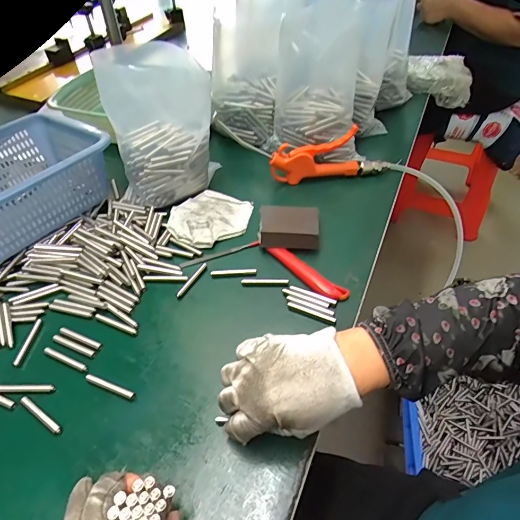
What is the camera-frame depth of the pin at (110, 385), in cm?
37.7
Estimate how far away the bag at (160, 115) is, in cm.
51.7
